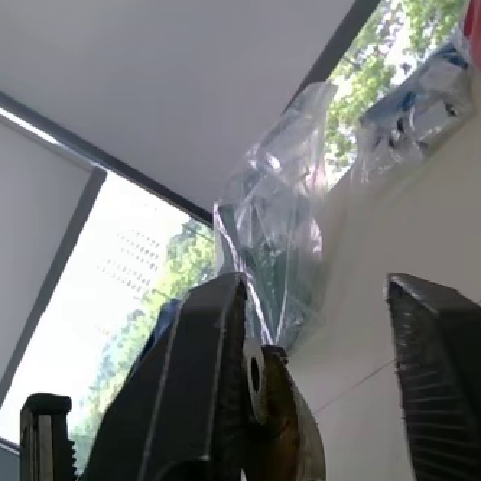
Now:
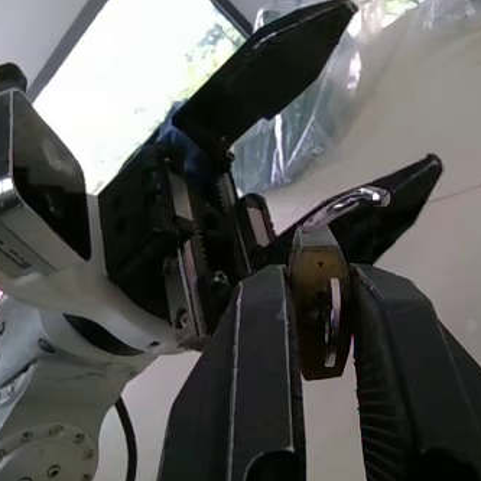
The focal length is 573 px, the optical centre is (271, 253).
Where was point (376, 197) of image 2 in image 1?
moved
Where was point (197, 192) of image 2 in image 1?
hidden
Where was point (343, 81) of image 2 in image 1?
[307, 247]
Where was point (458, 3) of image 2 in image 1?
[385, 155]
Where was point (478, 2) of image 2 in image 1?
[402, 149]
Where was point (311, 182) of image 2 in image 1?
[303, 352]
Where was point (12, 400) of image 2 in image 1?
out of view
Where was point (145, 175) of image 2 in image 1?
moved
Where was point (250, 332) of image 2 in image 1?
on the gripper
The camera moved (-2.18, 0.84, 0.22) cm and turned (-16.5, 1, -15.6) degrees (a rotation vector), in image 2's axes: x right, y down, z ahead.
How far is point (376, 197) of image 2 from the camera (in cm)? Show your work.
Same point in image 1: it moved, so can't triangulate
Estimated depth ≈ 13.9 cm
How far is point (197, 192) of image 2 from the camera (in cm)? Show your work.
Same point in image 1: hidden, so can't triangulate
Estimated depth ≈ 18.6 cm
